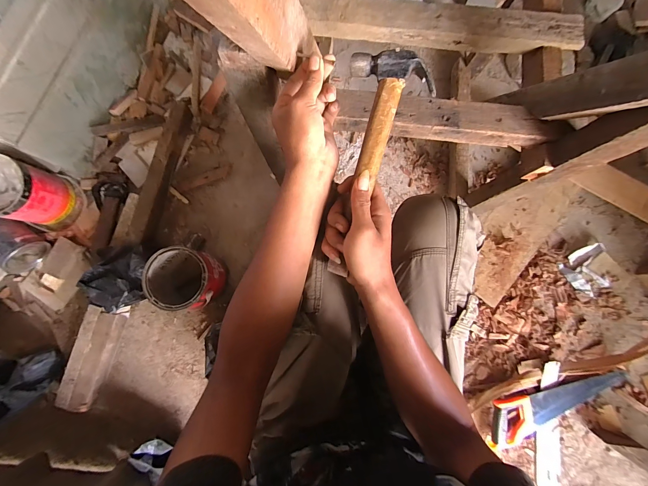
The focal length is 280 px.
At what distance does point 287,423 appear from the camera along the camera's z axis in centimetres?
37.9

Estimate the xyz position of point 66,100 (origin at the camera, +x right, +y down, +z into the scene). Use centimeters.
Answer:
(-70.2, -39.0, 76.0)

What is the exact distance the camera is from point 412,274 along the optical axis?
409 mm

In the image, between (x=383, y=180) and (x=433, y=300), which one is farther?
(x=383, y=180)

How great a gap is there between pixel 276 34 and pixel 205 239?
67.5cm

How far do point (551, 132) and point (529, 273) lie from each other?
0.469m

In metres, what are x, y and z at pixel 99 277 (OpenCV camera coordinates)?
(-0.543, 0.082, 0.674)

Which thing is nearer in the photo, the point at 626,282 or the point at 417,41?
the point at 417,41

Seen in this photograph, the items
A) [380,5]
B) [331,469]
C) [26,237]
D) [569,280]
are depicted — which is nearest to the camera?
[331,469]

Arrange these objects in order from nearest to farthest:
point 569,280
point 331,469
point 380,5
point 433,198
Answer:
point 331,469 → point 433,198 → point 380,5 → point 569,280

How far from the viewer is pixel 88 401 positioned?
2.292 ft

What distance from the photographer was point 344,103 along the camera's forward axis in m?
0.490

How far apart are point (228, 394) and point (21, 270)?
2.919ft

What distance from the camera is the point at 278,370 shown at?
15.62 inches

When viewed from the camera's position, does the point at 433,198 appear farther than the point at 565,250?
No

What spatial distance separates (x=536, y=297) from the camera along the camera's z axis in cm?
81.1

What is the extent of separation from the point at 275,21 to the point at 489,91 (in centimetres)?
94.3

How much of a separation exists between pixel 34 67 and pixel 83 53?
12.4cm

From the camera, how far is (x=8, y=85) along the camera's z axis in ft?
2.220

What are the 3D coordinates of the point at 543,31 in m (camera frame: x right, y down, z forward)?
(0.400, -0.385, 0.508)

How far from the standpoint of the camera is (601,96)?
0.361m

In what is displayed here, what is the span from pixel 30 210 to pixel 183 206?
35.3 centimetres

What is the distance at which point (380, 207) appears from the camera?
0.314 metres
